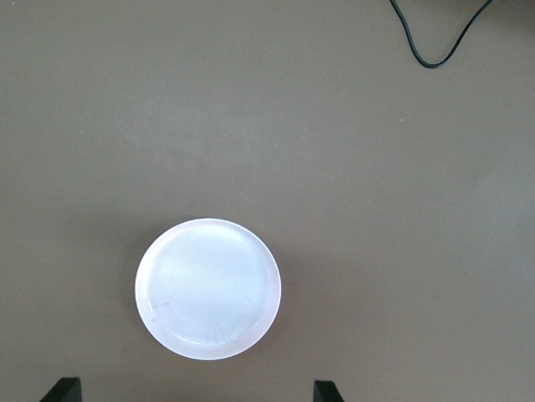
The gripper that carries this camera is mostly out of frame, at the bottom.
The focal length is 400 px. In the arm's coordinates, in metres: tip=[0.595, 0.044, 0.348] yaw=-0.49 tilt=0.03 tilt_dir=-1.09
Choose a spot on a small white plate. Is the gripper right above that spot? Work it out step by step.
Small white plate: at (207, 278)
Where the gripper would land: (209, 257)
Gap right in the image ≈ -0.003 m
Gap up in the image ≈ -0.026 m
Image right, in the arm's axes = (cos(yaw), sin(yaw)) = (cos(-0.49), sin(-0.49)) = (0.882, -0.471)
Image up, in the arm's axes = (-sin(yaw), cos(yaw)) = (0.471, 0.882)
Move = gap right · image right + gap up · image up = -0.003 · (0.882, -0.471) + (-0.026) · (0.471, 0.882) = (-0.015, -0.022) m
Goal = tip + move = (0.595, 0.044) + (-0.015, -0.022) = (0.580, 0.022) m
Distance to move = √((-0.015)² + (-0.022)²) = 0.027 m
Lined up (within 0.02 m)? 0.027 ≥ 0.02, so no
